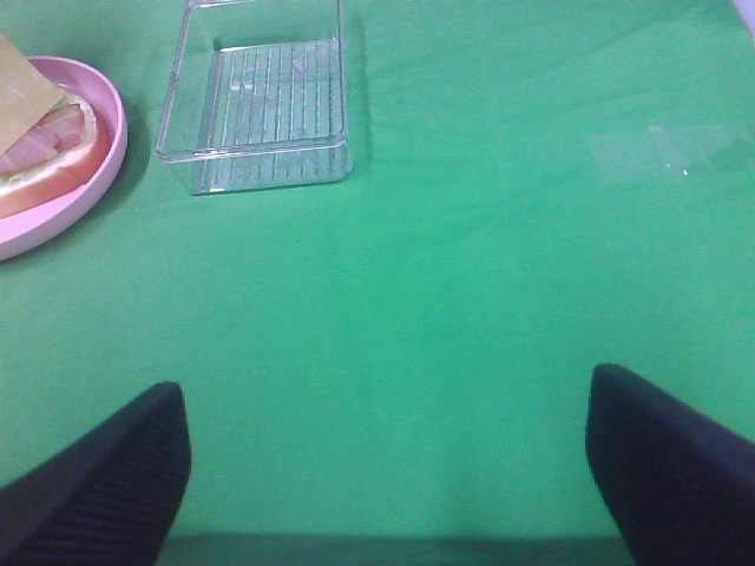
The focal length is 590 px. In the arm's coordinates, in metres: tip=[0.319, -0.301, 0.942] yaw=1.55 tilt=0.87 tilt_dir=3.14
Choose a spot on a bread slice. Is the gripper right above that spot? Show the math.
Bread slice: at (40, 183)
Where the gripper would land: (376, 520)
Offset right in the picture ≈ -0.244 m
Offset up in the picture ≈ 0.229 m
Picture right, in the arm's axes = (cos(yaw), sin(yaw)) = (cos(1.55), sin(1.55)) = (0.021, 1.000)
Picture up, in the arm's axes = (-sin(yaw), cos(yaw)) = (-1.000, 0.021)
Move = offset right × picture right + offset up × picture up = -0.244 × (0.021, 1.000) + 0.229 × (-1.000, 0.021) = (-0.234, -0.239) m
New position = tip + move = (0.319, -0.301) + (-0.234, -0.239) = (0.085, -0.540) m
Distance to move = √((-0.234)² + (-0.239)²) = 0.334 m
Lined up (within 0.02 m)? 0.334 ≥ 0.02, so no
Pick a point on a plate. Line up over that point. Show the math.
Plate: at (27, 229)
Where the gripper would land: (376, 520)
Offset right in the picture ≈ -0.232 m
Offset up in the picture ≈ 0.180 m
Picture right, in the arm's axes = (cos(yaw), sin(yaw)) = (cos(1.55), sin(1.55)) = (0.021, 1.000)
Picture up, in the arm's axes = (-sin(yaw), cos(yaw)) = (-1.000, 0.021)
Move = offset right × picture right + offset up × picture up = -0.232 × (0.021, 1.000) + 0.180 × (-1.000, 0.021) = (-0.185, -0.228) m
New position = tip + move = (0.319, -0.301) + (-0.185, -0.228) = (0.134, -0.529) m
Distance to move = √((-0.185)² + (-0.228)²) = 0.294 m
Lined up already (within 0.02 m)? 0.294 ≥ 0.02, so no
